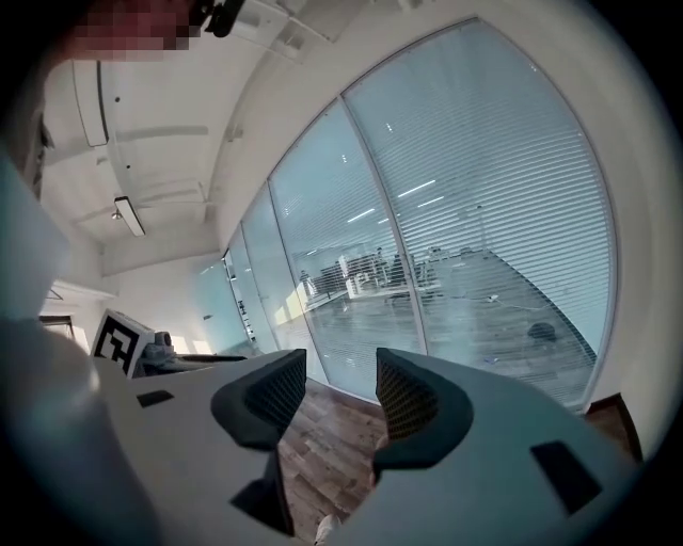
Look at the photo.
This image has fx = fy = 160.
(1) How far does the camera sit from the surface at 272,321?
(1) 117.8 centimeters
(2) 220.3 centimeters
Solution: (2) 220.3 centimeters
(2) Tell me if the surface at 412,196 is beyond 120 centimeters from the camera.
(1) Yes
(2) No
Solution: (2) No
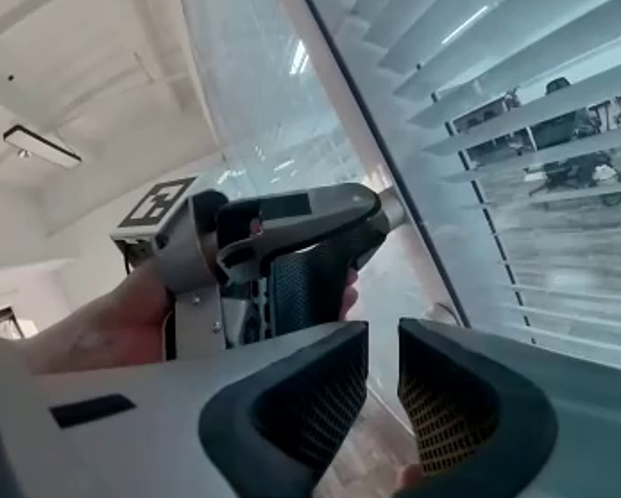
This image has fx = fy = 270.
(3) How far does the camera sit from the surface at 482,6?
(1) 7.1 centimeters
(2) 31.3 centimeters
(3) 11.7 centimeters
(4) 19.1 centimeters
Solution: (1) 7.1 centimeters
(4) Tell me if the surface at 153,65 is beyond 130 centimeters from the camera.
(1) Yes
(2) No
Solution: (1) Yes
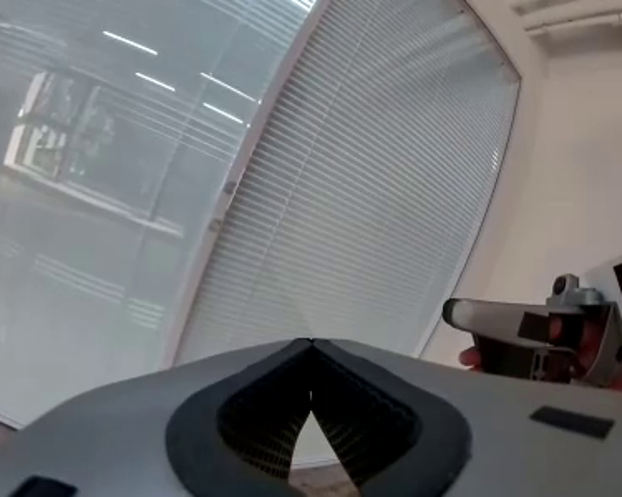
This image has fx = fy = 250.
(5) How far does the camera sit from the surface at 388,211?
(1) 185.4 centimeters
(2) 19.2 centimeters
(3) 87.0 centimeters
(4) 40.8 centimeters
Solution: (3) 87.0 centimeters
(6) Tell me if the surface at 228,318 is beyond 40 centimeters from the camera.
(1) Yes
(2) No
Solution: (1) Yes
